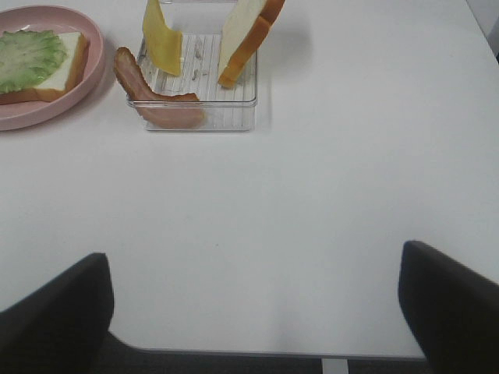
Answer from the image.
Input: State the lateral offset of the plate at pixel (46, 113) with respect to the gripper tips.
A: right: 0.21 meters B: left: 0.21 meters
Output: B
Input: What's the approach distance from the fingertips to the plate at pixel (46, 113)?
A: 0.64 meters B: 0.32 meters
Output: B
